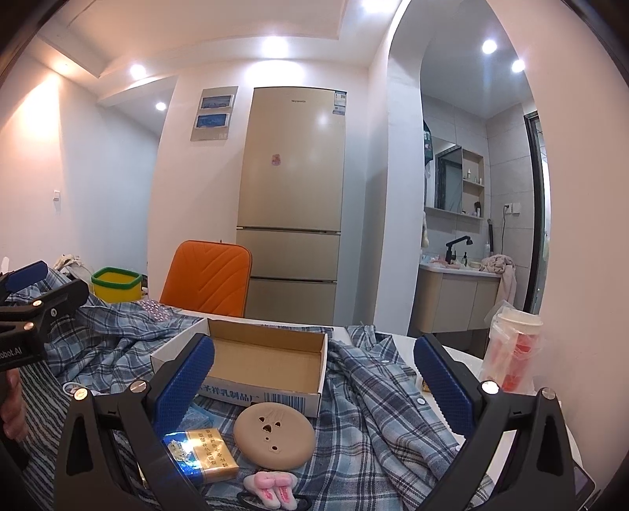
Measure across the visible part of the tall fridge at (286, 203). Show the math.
Real size ≈ 51.0 cm
Edge pixels: (239, 200), (341, 208)
Size in the image = √((341 − 239)² + (208 − 200)²) = 102 px
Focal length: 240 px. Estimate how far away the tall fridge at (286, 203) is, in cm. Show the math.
Depth = focal length × real size ÷ size in the image = 240 × 51.0 ÷ 102 = 120.0 cm
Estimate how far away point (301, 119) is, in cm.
110.1
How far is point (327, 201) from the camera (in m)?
1.165
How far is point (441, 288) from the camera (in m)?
1.320
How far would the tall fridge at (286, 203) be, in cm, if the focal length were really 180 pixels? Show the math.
Depth = focal length × real size ÷ size in the image = 180 × 51.0 ÷ 102 = 90.0 cm
